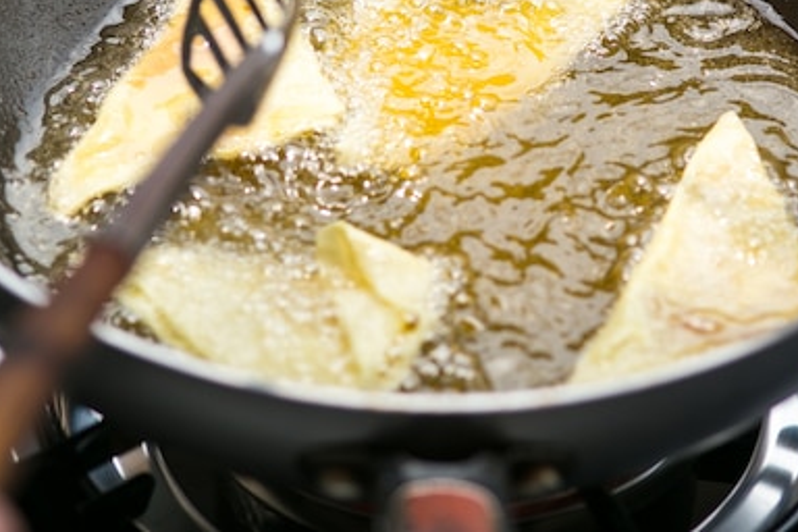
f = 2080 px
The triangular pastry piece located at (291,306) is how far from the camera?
0.579 meters
